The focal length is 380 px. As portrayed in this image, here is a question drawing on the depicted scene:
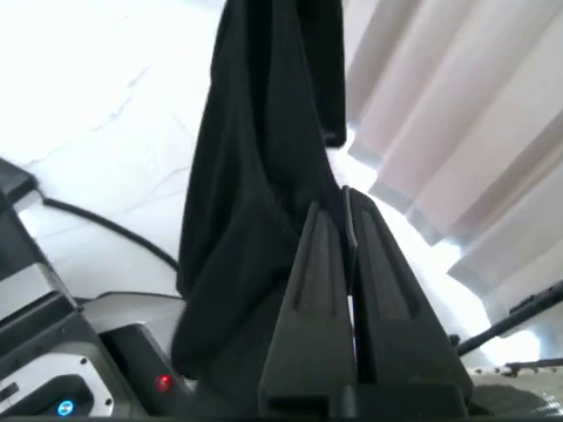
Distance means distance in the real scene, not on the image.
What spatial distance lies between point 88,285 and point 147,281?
144 mm

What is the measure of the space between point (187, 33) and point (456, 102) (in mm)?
1252

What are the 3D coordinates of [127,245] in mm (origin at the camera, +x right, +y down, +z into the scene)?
(-437, 99, 1109)

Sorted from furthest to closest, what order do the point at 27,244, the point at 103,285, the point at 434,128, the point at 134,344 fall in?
the point at 434,128 → the point at 103,285 → the point at 134,344 → the point at 27,244

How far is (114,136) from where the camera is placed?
4.434 ft

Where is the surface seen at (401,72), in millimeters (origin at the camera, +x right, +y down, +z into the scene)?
(419, -485, 1295)

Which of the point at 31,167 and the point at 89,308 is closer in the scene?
the point at 89,308

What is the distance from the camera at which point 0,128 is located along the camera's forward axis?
1270 mm

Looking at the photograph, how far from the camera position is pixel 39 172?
3.909 feet

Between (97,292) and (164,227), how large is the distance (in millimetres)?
256

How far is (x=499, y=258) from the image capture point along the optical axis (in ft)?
3.957

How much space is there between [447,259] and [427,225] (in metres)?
0.143

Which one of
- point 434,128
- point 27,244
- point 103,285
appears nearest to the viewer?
point 27,244

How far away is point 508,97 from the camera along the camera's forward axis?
101.9 centimetres

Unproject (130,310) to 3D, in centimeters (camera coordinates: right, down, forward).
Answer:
(-29.5, 19.5, 76.3)

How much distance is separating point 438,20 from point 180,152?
3.112ft

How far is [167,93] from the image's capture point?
60.54 inches

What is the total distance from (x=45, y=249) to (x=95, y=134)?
463mm

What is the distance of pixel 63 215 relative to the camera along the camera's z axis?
3.685ft

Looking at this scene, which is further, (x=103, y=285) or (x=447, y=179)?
(x=447, y=179)

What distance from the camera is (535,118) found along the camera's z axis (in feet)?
3.195

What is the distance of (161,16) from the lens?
180.7 centimetres
